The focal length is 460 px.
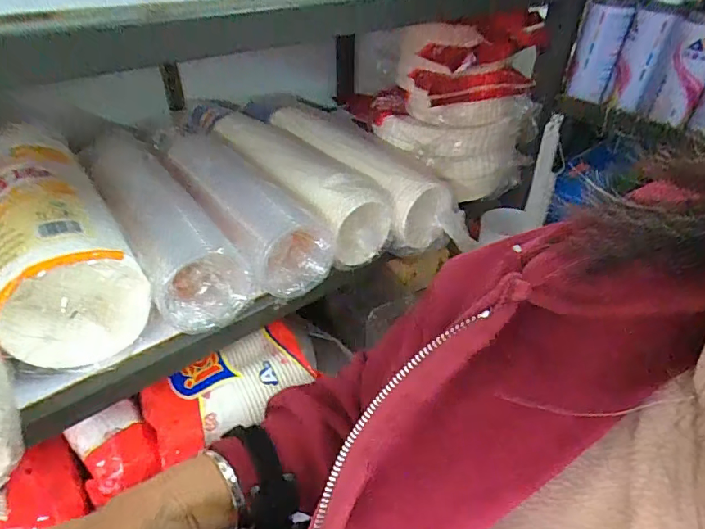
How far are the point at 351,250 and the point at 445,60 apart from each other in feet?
0.939

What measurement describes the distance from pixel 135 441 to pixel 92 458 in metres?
0.041

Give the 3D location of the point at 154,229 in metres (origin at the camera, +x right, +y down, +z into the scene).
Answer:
(-0.213, -0.038, 0.505)

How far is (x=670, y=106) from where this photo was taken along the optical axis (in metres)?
0.611

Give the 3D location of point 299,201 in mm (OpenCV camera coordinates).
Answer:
(-62, -75, 545)

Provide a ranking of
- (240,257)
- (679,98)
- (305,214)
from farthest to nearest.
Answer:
1. (679,98)
2. (305,214)
3. (240,257)

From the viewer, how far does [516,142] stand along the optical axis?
2.197 feet

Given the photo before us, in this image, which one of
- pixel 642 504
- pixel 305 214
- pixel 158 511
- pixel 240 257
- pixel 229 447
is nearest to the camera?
pixel 642 504

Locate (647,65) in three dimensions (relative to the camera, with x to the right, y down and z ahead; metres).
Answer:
(0.403, -0.273, 0.620)

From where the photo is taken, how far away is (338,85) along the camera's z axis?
84.1 centimetres

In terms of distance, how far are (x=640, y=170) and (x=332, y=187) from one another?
0.452 m

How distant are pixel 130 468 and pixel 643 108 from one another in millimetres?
775

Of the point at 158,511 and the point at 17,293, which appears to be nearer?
the point at 158,511

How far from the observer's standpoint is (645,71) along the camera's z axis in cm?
62.4

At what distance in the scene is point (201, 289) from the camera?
1.687ft

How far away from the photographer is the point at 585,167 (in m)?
0.687

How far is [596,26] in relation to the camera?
63.8cm

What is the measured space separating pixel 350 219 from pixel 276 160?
0.168 meters

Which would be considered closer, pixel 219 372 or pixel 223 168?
pixel 219 372

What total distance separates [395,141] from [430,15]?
0.205m

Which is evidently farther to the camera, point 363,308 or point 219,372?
point 363,308

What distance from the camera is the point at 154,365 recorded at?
481 millimetres

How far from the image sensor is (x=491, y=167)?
668 millimetres
